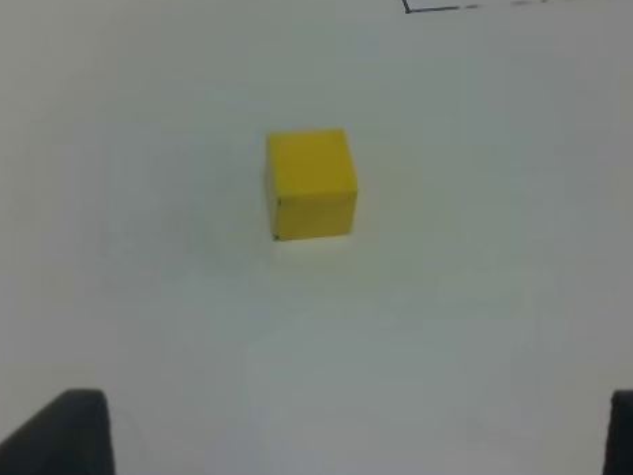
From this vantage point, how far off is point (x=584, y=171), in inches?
Looks like 18.1 inches.
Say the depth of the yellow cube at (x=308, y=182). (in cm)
Close to 40.1 centimetres.
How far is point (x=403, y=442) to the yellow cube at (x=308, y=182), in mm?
About 128 millimetres, straight-line.
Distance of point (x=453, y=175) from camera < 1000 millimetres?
Yep.
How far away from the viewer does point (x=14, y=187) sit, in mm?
Approximately 438 millimetres.
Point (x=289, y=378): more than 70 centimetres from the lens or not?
Nope.
